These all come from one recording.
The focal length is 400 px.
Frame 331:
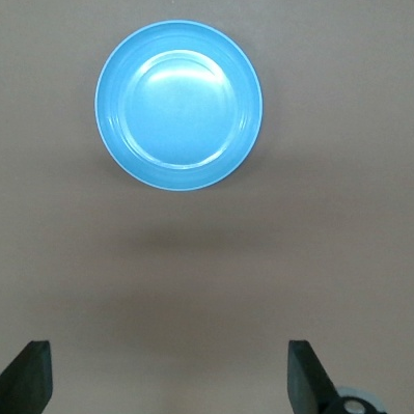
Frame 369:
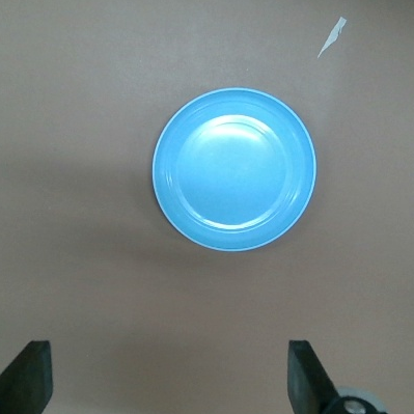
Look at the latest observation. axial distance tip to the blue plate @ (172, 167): 33.3 centimeters.
